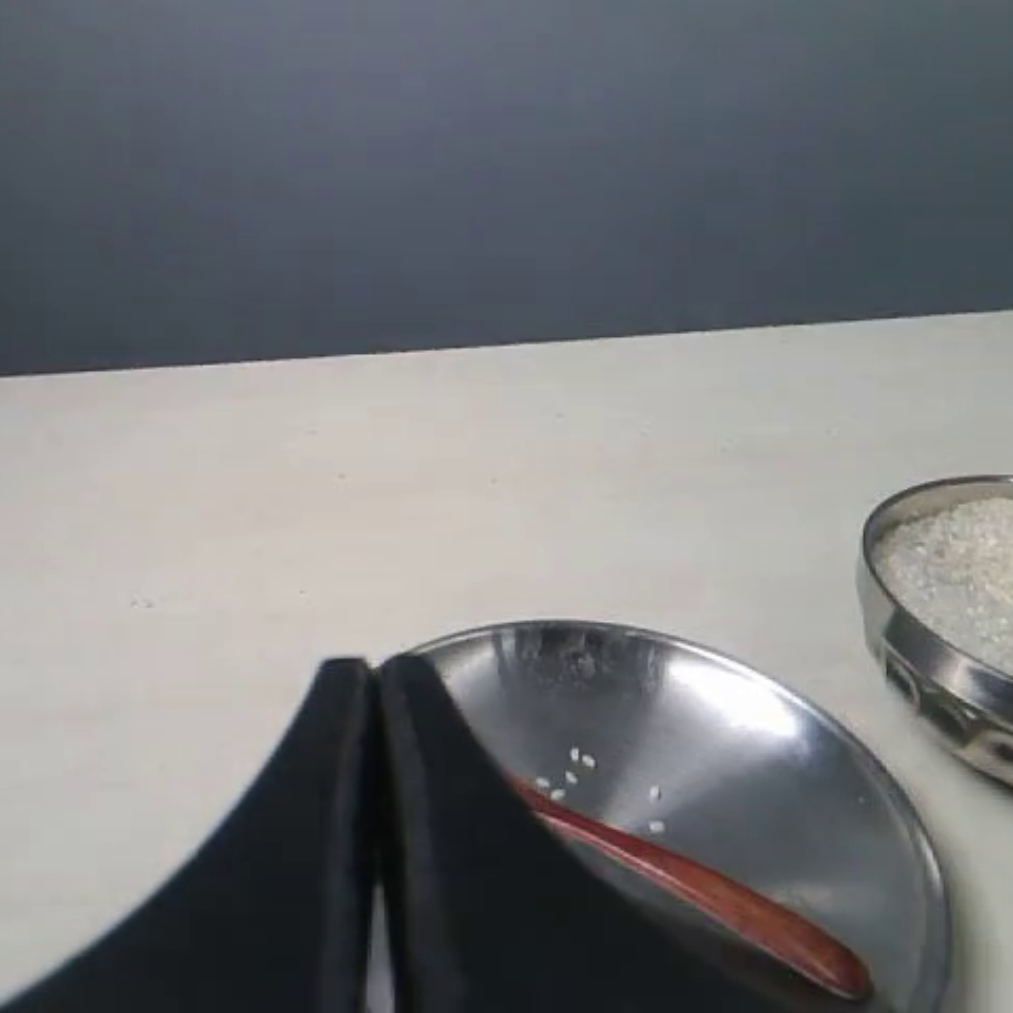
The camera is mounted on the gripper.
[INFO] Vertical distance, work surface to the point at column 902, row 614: 62 millimetres.
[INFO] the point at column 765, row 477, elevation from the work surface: 0 millimetres.
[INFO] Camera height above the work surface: 271 millimetres.
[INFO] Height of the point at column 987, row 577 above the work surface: 47 millimetres.
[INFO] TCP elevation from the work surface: 186 millimetres.
